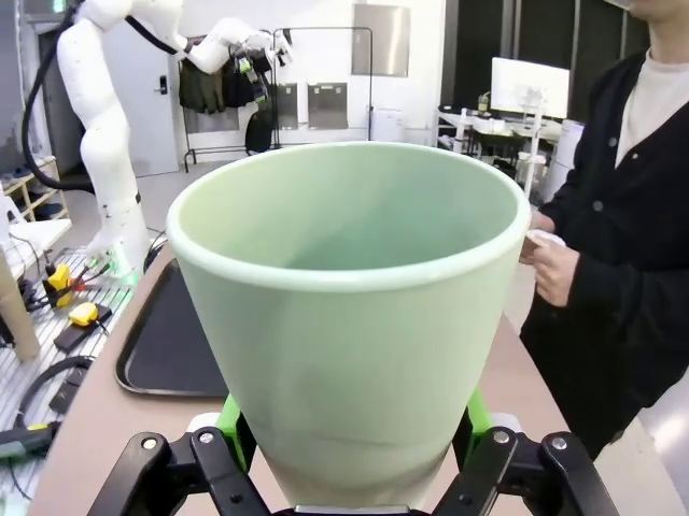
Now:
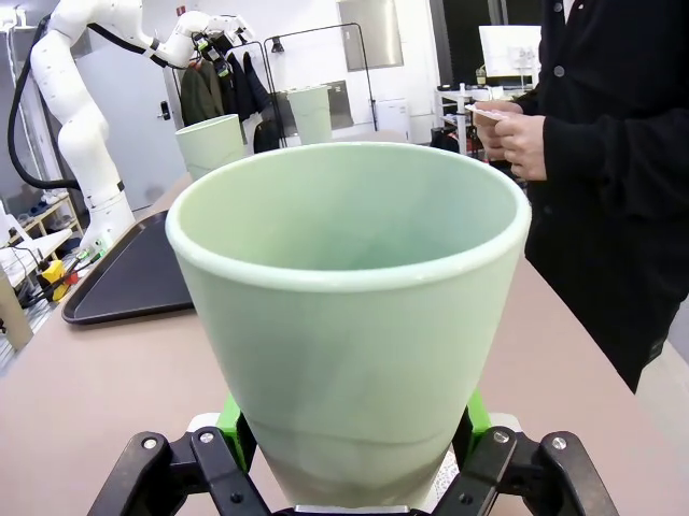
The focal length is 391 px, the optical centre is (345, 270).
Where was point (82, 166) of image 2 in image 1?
[102, 174]
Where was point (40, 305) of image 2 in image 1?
[43, 310]
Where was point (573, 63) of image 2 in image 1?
[613, 205]
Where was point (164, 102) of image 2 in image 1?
[163, 76]
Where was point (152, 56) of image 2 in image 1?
[183, 59]
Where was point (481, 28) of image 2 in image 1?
[495, 60]
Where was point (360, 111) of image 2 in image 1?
[356, 115]
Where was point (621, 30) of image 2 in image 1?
[665, 195]
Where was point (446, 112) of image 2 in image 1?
[441, 133]
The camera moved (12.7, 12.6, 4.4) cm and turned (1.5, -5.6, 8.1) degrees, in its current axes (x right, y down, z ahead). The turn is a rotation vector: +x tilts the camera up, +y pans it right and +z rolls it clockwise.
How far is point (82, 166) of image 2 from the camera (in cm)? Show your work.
In image 1: (102, 174)
Lens distortion: too large to triangulate
Depth by eye ~ 74.8 cm
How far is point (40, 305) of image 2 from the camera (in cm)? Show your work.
In image 1: (43, 310)
Lens distortion: too large to triangulate
Depth by eye ~ 78.5 cm
